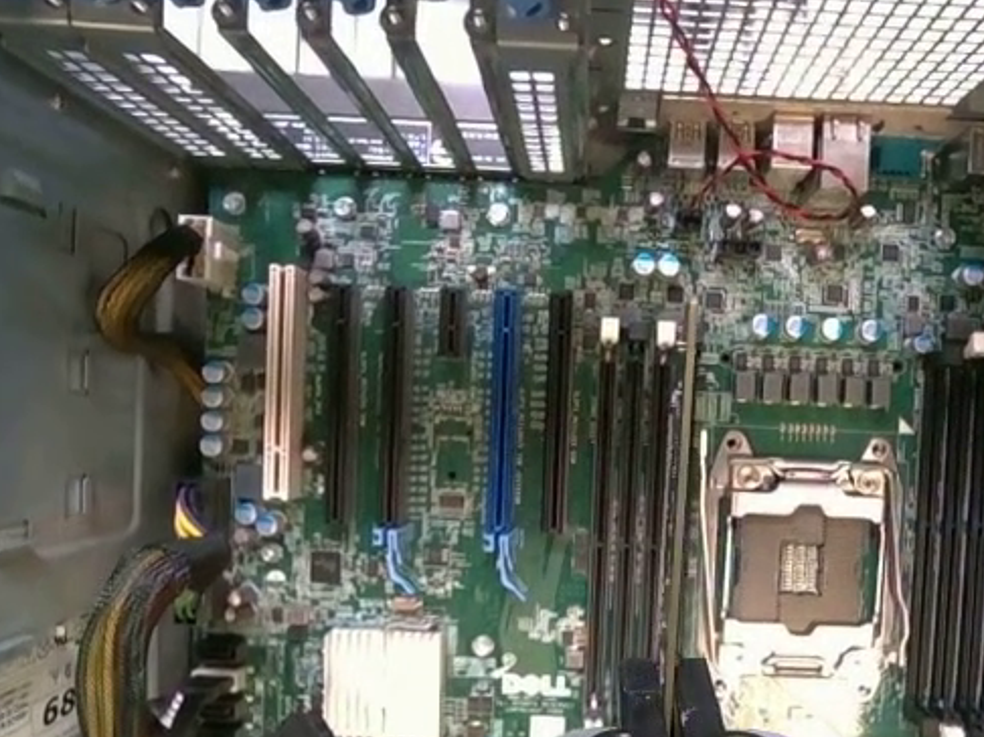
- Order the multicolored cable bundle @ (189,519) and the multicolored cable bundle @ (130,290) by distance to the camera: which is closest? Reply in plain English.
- Depth-wise, of the multicolored cable bundle @ (189,519) and the multicolored cable bundle @ (130,290), the nearer is the multicolored cable bundle @ (130,290).
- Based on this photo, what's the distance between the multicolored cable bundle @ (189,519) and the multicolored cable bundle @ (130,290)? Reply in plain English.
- The multicolored cable bundle @ (189,519) and the multicolored cable bundle @ (130,290) are 7.9cm apart.
